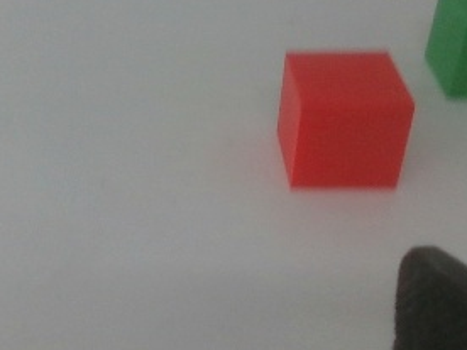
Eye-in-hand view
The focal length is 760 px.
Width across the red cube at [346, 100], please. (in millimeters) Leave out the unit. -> 62
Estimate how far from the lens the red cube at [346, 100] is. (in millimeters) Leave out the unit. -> 340
